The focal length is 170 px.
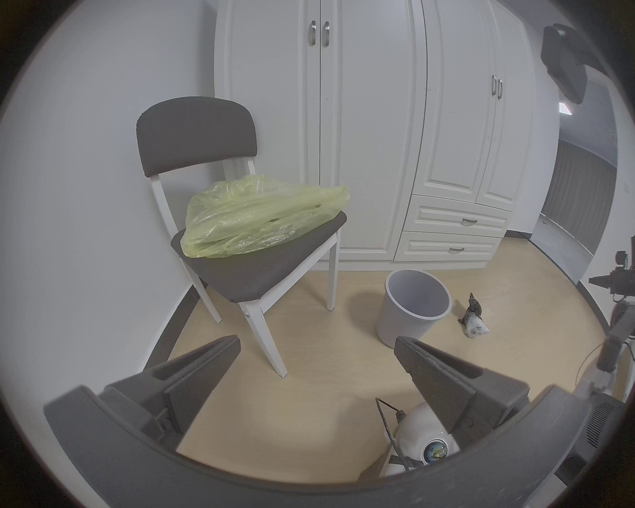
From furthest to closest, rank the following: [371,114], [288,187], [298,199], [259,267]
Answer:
[371,114] → [288,187] → [298,199] → [259,267]

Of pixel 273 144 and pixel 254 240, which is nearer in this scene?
pixel 254 240

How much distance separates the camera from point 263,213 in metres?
0.307

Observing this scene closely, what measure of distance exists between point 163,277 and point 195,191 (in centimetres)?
41.6

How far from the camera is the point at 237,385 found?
1.499 ft

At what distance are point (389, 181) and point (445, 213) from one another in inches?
13.77

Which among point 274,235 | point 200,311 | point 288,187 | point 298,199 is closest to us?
point 274,235

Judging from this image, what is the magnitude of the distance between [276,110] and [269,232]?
0.510 m

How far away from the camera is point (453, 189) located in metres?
0.634

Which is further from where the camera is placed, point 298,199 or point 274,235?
point 298,199

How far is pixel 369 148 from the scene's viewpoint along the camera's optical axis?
1.871 feet

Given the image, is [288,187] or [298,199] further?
[288,187]

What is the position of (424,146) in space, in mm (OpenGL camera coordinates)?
(428, 433, -545)

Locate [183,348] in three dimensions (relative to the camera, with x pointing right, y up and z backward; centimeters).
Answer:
(-55.5, -39.1, -54.1)

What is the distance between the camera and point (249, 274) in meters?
0.255

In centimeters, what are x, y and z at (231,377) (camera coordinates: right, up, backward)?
(-29.9, -42.6, -47.6)

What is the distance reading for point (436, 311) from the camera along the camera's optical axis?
1.663 ft

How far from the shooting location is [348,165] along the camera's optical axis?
61.4 cm

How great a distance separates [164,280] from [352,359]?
0.799 metres

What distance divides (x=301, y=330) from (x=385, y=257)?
557 mm

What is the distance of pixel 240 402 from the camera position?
1.350 ft

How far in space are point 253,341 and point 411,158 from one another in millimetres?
953

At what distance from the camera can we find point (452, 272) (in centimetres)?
90.7
